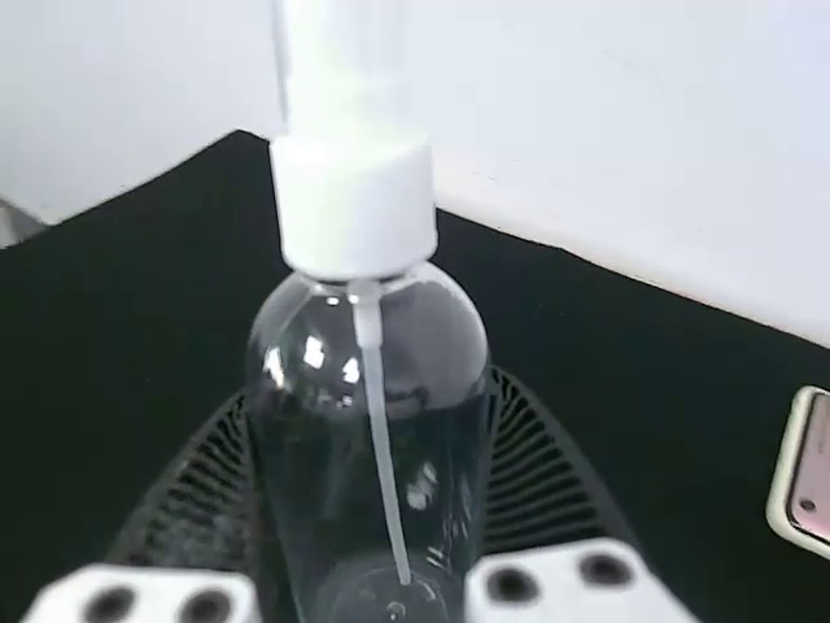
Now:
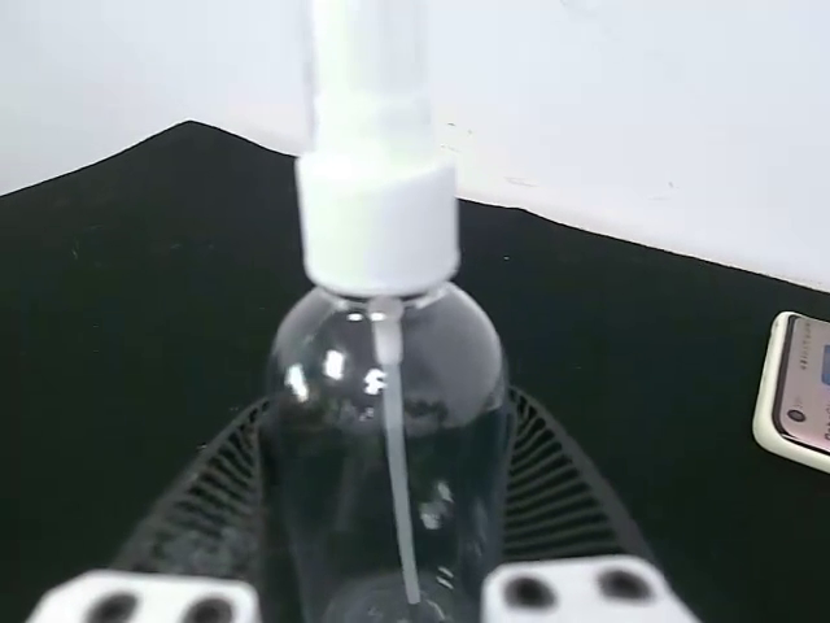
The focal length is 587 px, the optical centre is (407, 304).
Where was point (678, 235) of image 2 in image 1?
[713, 287]
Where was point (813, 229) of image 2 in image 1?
out of view
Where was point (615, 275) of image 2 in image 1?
[648, 335]
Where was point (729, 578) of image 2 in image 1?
out of view
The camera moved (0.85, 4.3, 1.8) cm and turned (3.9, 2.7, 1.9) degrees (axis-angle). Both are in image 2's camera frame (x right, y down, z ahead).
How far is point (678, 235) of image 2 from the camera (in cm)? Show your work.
In image 1: (713, 287)
Lens distortion: small
Without the rotation = (713, 287) rotated by (-3.9, -2.7, -1.9) degrees = (679, 317)
Parallax in y = 317 - 235 = 82 px
Pixels from centre = 317 - 304 = 13 px
Depth = (focal length * move down - pixels from centre * move ahead) / parallax = (587 * 4.3 - 13 * 1.8) / 82 = (2524.1 - 23.4) / 82 = 2500.7 / 82 = 30.5 cm
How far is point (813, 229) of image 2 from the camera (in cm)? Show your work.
In image 1: out of view, so can't triangulate
Depth ≈ 27.5 cm
